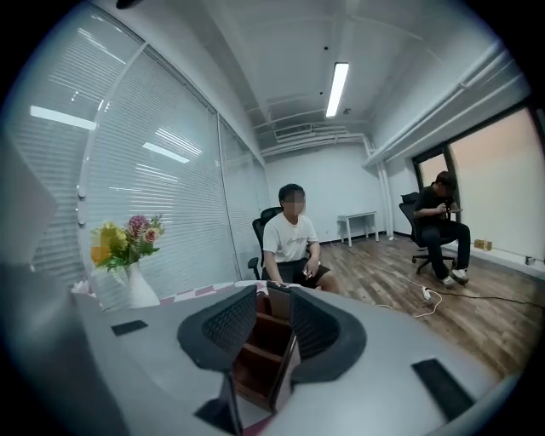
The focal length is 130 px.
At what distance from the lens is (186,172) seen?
0.766 m

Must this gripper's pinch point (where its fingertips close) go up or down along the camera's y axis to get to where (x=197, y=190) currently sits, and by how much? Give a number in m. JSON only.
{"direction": "up", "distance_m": 0.296}

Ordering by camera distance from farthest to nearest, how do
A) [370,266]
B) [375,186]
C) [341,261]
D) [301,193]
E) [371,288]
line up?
[375,186] > [341,261] > [370,266] > [371,288] > [301,193]

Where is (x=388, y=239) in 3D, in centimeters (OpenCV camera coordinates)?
(276.0, 39.9, 242.6)

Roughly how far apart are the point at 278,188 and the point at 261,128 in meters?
1.610

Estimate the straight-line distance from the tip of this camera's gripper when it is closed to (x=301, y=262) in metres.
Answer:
1.009

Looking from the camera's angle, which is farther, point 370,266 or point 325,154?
point 325,154

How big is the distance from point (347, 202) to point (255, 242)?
8.629 feet

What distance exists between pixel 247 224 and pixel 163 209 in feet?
3.649

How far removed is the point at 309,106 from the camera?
88.50 inches

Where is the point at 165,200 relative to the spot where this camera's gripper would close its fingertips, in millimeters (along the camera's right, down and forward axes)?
(-594, -179, 485)

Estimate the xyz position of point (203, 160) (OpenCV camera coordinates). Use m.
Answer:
(-0.590, -0.529, 0.946)

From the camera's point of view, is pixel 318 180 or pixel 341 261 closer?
pixel 341 261

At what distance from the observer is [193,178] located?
0.832 m

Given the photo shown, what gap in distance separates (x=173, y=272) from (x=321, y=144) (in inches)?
143.57

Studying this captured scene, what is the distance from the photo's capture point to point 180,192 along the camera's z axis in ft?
2.302

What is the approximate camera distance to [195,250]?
768 millimetres

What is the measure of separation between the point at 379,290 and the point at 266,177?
10.864 ft

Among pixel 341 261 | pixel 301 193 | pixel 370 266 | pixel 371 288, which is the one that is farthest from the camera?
pixel 341 261

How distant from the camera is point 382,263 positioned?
1595mm

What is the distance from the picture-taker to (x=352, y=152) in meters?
2.885

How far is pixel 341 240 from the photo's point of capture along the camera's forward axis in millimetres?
3117

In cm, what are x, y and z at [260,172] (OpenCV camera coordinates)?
(-28.4, -113.8, 276.6)

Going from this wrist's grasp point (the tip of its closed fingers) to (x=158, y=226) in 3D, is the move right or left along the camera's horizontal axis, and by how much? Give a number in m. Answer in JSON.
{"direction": "left", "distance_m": 0.362}

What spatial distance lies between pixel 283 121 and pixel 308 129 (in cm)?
63.6

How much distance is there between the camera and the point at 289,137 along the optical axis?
2752 millimetres

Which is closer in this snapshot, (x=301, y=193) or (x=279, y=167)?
(x=301, y=193)
